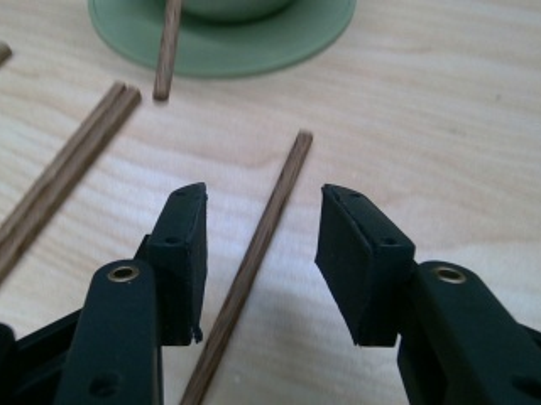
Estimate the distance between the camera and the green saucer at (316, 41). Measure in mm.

198 millimetres

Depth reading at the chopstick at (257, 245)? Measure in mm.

138 millimetres

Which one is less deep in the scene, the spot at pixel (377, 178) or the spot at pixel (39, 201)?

The spot at pixel (39, 201)

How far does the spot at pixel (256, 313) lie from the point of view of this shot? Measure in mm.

129 millimetres

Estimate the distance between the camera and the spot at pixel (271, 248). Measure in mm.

141 millimetres

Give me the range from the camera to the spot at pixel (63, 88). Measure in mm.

176 millimetres

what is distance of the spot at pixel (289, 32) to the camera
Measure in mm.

200 millimetres

